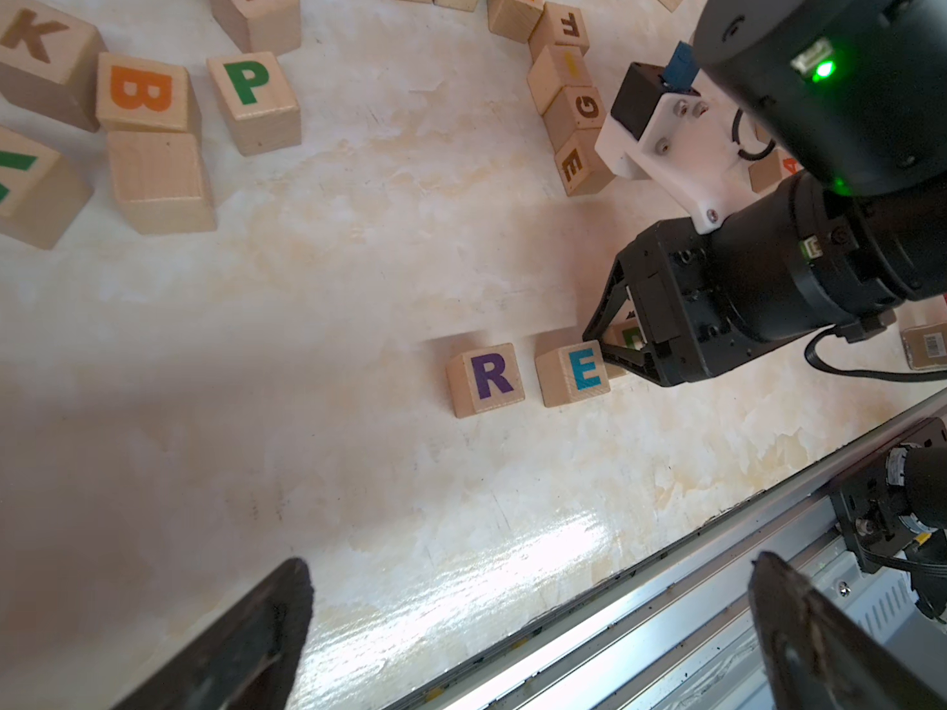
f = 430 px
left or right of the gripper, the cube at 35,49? left
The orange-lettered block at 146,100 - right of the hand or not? no
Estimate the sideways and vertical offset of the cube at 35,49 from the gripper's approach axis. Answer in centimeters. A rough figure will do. left by 19cm / up by 10cm
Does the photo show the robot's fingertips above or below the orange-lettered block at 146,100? below
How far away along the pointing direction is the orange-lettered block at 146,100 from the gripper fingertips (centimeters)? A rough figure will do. about 14cm
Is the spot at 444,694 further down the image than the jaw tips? yes
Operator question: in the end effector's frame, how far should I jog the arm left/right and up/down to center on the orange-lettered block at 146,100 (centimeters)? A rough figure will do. left by 16cm / up by 9cm
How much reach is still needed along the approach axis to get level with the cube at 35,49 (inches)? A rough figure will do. about 5in
